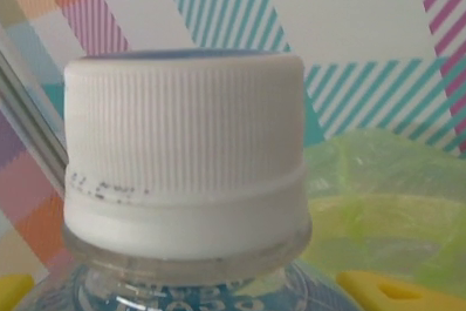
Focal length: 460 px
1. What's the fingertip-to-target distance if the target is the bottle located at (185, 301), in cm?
2.8
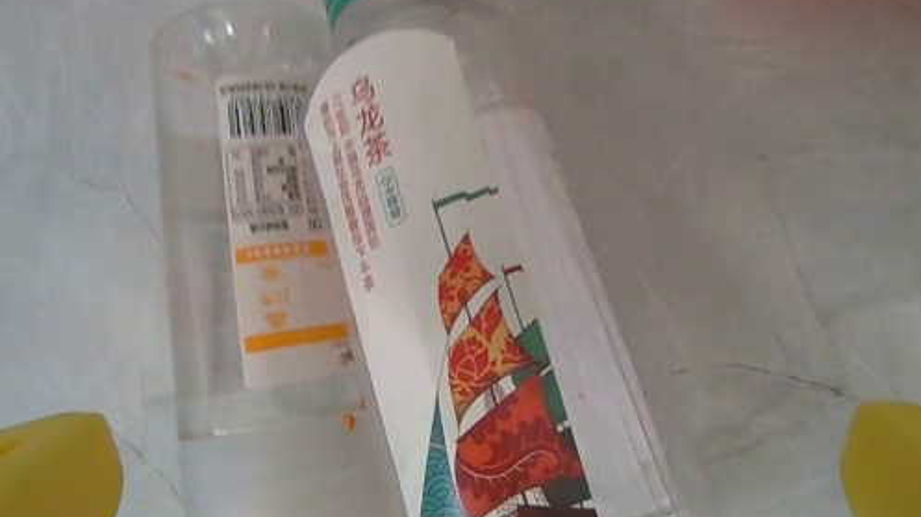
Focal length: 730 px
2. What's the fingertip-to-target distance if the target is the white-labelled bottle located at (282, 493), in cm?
10.4
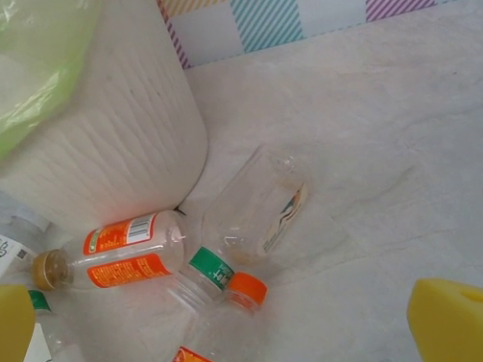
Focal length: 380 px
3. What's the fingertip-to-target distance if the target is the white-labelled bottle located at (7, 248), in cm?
38.2
